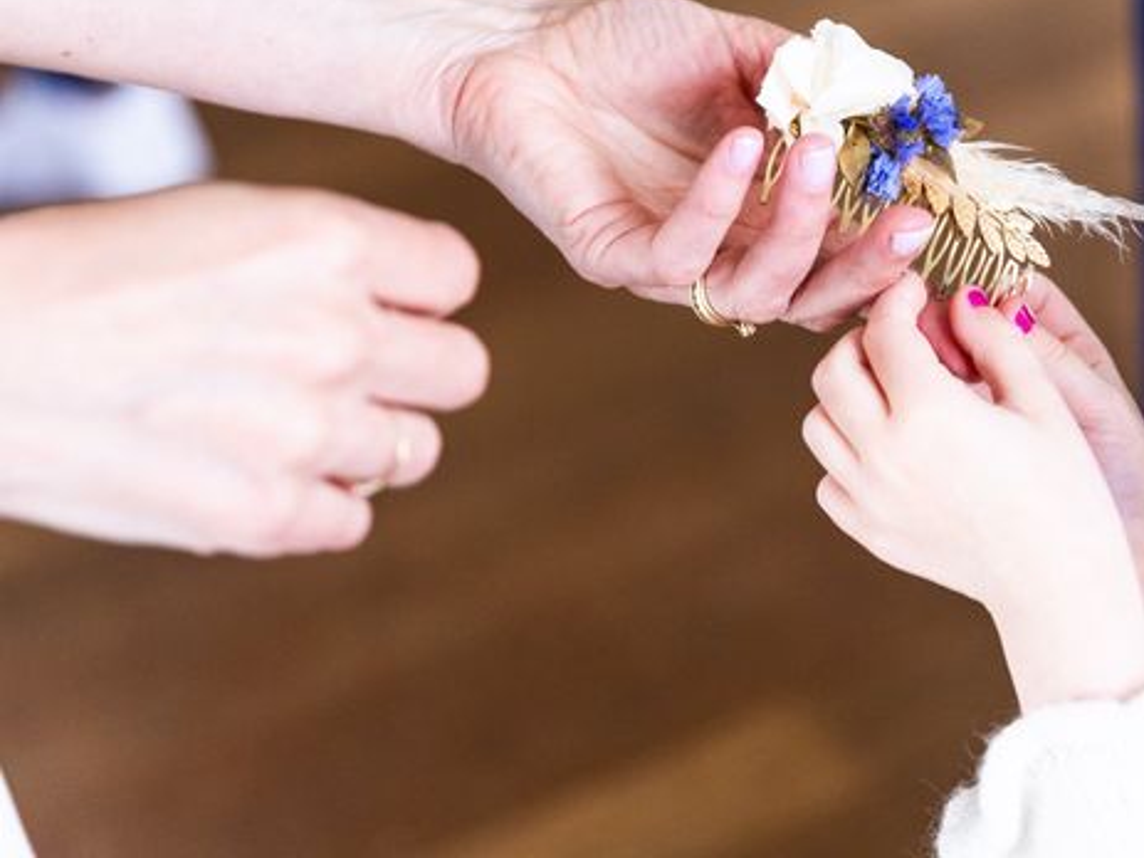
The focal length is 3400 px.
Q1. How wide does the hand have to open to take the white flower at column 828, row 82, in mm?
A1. about 44 mm

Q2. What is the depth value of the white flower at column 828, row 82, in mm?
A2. about 971 mm

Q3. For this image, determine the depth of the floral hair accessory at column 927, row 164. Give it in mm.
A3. about 994 mm

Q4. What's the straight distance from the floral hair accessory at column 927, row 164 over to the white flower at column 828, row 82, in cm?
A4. about 4.3 cm

